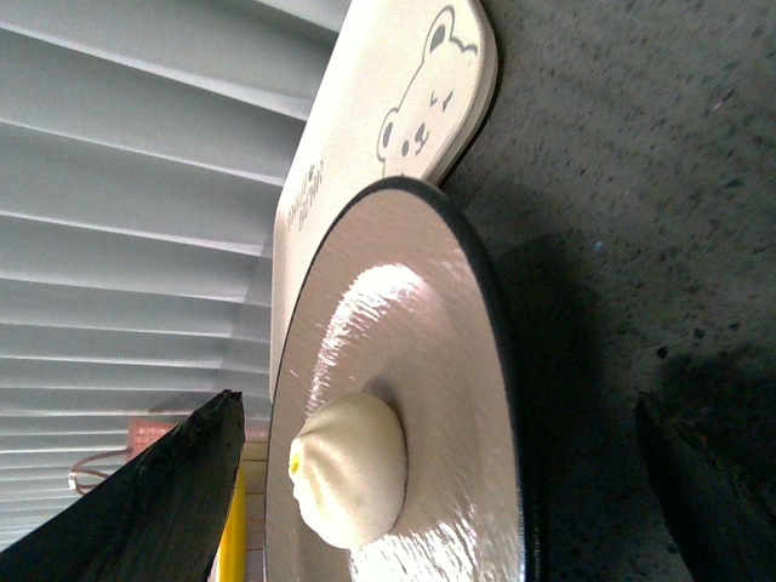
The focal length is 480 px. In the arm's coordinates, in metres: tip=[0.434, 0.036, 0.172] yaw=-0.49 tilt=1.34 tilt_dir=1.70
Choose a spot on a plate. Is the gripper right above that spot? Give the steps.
Plate: pixel (400, 320)
Spot straight below the gripper: (493, 411)
Gap right in the image ≈ -0.082 m
Gap up in the image ≈ 0.049 m
Image right, in the arm's axes = (cos(yaw), sin(yaw)) = (cos(-0.49), sin(-0.49)) = (0.882, -0.471)
Image up, in the arm's axes = (-sin(yaw), cos(yaw)) = (0.471, 0.882)
Move = gap right × image right + gap up × image up = -0.082 × (0.882, -0.471) + 0.049 × (0.471, 0.882) = (-0.049, 0.082) m
Target = tip + move = (0.434, 0.036) + (-0.049, 0.082) = (0.385, 0.118) m
Distance to move = √((-0.049)² + 0.082²) = 0.096 m
Lined up (within 0.02 m)? 0.096 ≥ 0.02, so no
